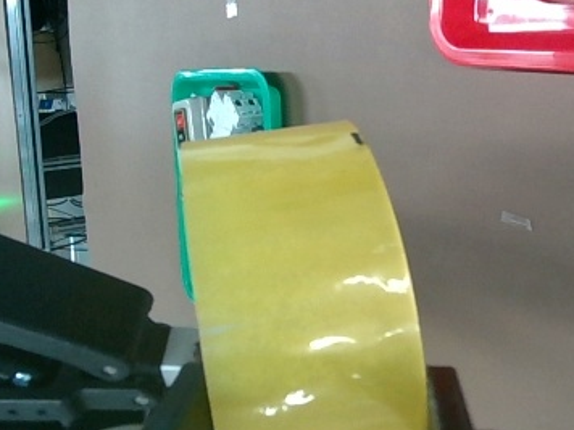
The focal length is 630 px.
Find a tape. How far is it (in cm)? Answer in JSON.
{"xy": [302, 281], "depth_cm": 14.5}
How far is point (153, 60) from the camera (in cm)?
98.6
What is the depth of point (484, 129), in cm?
49.5
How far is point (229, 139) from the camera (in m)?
0.17
